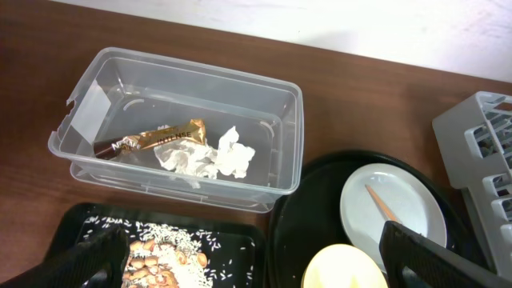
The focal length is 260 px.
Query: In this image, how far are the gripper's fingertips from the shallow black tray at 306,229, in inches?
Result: The gap between the jaw tips and the shallow black tray at 306,229 is about 13.7 inches.
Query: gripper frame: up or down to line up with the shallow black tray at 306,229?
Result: In the end effector's frame, pointing straight at the shallow black tray at 306,229 requires the gripper to move down.
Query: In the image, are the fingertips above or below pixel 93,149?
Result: The fingertips appear below pixel 93,149 in the image.
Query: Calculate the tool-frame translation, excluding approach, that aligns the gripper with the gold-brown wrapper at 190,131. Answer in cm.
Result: To center the gold-brown wrapper at 190,131 on the tool axis, the gripper moves 10.2 centimetres left and 8.8 centimetres down.
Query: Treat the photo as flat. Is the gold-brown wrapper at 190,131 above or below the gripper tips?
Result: The gold-brown wrapper at 190,131 appears above the gripper tips in the photo.
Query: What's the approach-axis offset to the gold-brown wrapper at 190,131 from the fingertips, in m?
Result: Moving straight along its axis, the tool tip reaches the level of the gold-brown wrapper at 190,131 after 0.301 metres.
